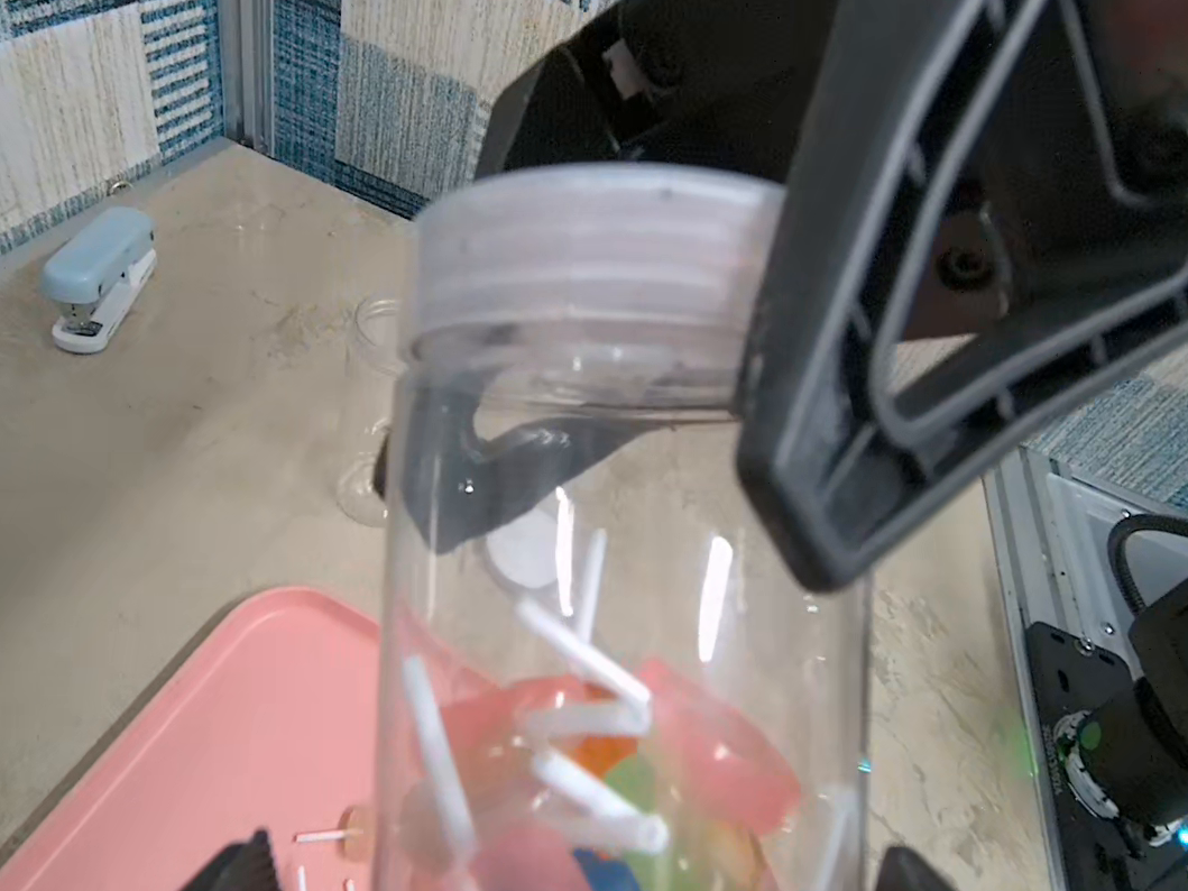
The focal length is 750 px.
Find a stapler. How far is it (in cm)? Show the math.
Pixel: (98, 275)
Opposite edges: (54, 339), (136, 211)
Apparent size = √((136 − 54)² + (339 − 211)²) = 152 px
Physical size ≈ 9.3 cm
Depth = focal length × physical size / apparent size = 750 × 9.3 / 152 = 45.9 cm
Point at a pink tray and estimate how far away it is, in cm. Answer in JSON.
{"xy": [247, 747], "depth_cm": 33.3}
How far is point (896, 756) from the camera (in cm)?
41.5
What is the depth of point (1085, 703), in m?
0.471
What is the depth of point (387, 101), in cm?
66.3
